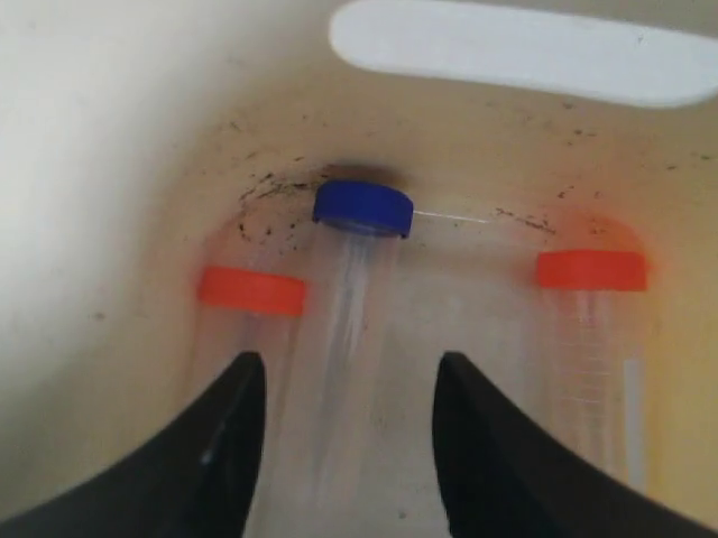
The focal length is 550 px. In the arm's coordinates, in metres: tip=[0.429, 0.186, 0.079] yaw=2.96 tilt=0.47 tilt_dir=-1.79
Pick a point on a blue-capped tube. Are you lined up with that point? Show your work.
Blue-capped tube: pixel (349, 281)
Spot straight below the gripper: (346, 360)
Error right in the picture ≈ 0.001 m
Error up in the picture ≈ 0.028 m
Picture right, in the arm's axes = (cos(yaw), sin(yaw)) = (cos(2.96), sin(2.96)) = (-0.984, 0.181)
Picture up, in the arm's axes = (-sin(yaw), cos(yaw)) = (-0.181, -0.984)
Move = error right × picture right + error up × picture up = 0.001 × (-0.984, 0.181) + 0.028 × (-0.181, -0.984) = (-0.006, -0.027) m
Target = tip + move = (0.429, 0.186) + (-0.006, -0.027) = (0.423, 0.159) m
Length of the move = √((-0.006)² + (-0.027)²) = 0.028 m
Lined up (within 0.02 m)? 0.028 ≥ 0.02, so no
